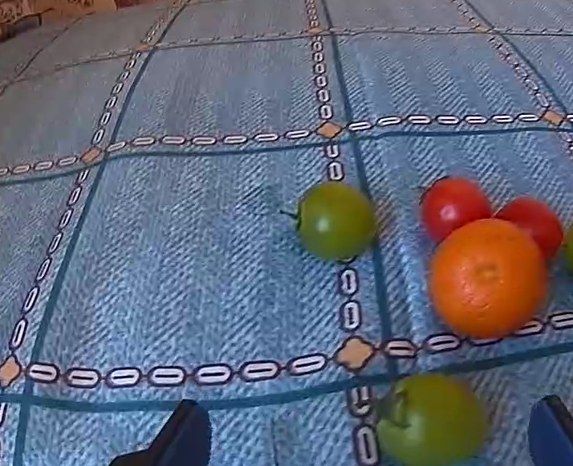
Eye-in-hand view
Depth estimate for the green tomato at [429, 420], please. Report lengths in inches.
4.5 in.
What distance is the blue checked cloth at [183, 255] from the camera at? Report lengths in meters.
0.194 m.
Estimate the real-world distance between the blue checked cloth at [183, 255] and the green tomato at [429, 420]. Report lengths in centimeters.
11.7 cm.
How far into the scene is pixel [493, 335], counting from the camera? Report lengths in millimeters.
144 mm.
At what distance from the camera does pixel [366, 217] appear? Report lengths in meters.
0.177 m.
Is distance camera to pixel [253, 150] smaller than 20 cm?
No.
